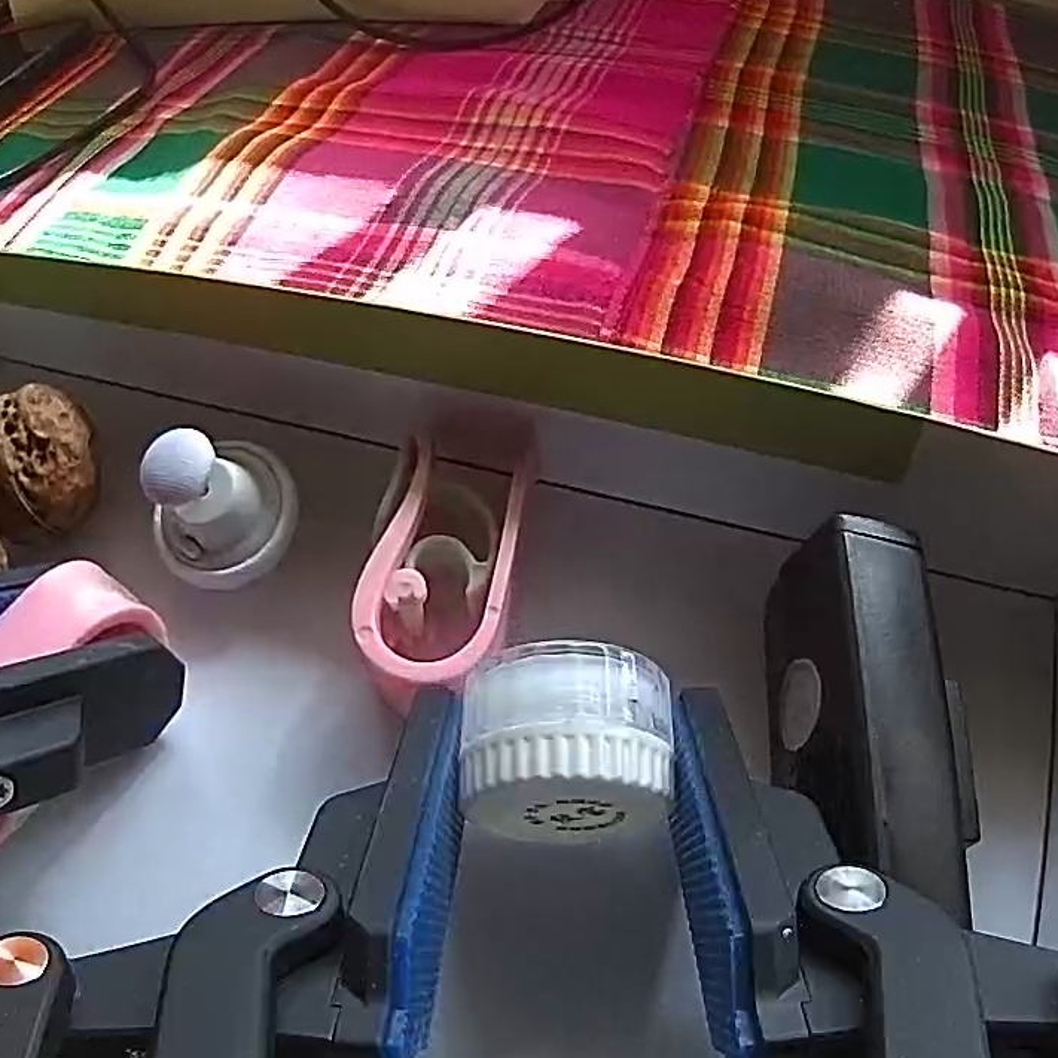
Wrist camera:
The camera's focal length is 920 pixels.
[request] 2.3 in wide hole, the white ribbed lid at (566, 728) pass or not
True or false?
[reply] True
[request] If I'm looking through this camera, how far away is the white ribbed lid at (566, 728)? Tell me briefly.
[reply] Roughly 4.1 in from the viewpoint.
